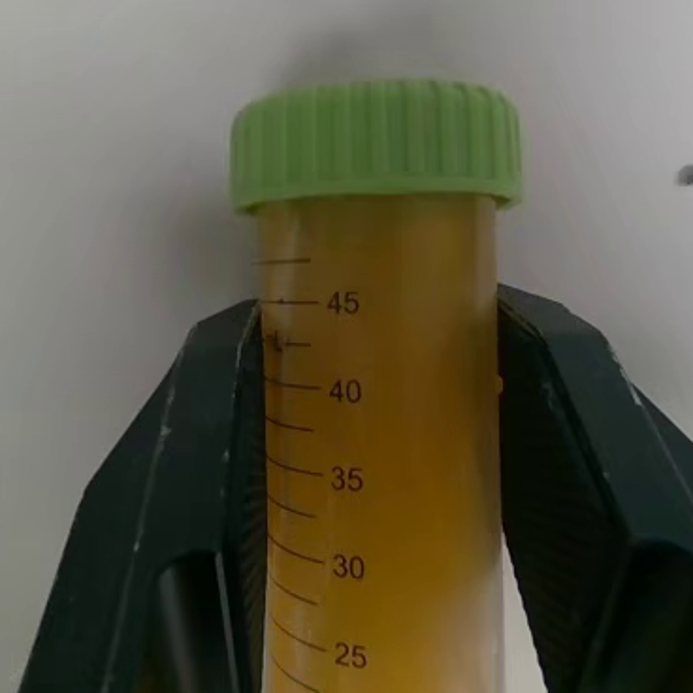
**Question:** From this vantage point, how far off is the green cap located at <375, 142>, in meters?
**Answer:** 0.079 m

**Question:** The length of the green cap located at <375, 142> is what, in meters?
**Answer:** 0.034 m

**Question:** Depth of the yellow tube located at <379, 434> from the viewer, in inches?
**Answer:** 3.1 in

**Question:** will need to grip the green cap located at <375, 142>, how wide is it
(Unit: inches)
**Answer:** 0.5 in

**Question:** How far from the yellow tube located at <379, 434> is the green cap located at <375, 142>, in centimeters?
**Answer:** 3.1 cm

